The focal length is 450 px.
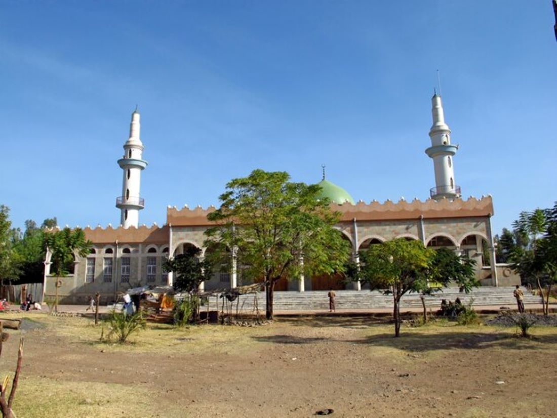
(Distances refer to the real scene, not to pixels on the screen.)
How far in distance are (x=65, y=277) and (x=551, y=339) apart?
103 feet

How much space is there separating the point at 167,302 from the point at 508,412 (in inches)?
708

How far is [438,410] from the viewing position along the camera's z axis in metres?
6.39

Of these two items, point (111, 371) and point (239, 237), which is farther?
point (239, 237)

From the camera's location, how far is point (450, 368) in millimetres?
9391

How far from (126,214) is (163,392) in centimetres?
3373

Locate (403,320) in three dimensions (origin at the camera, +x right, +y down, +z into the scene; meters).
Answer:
(5.37, 4.78, 19.27)

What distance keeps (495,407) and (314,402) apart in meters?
2.66

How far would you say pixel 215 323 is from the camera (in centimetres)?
1908

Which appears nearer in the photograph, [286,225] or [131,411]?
[131,411]

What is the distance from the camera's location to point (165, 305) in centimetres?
2159

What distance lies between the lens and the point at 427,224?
31891 millimetres

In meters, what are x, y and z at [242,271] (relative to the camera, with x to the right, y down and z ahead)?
(-1.66, 2.90, 20.78)

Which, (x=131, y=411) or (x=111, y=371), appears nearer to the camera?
(x=131, y=411)

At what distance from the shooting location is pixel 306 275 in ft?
69.8

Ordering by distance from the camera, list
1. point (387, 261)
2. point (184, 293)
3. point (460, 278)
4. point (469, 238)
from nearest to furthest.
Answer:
point (387, 261) < point (460, 278) < point (184, 293) < point (469, 238)

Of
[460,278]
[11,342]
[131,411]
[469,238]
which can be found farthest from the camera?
[469,238]

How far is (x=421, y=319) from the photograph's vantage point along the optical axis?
18141 millimetres

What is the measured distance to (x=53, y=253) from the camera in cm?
2903

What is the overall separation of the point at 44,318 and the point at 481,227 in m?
27.3

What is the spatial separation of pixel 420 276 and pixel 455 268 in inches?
161

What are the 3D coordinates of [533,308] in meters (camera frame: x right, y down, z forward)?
(12.90, 5.02, 22.62)

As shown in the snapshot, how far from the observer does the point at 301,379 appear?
884 centimetres
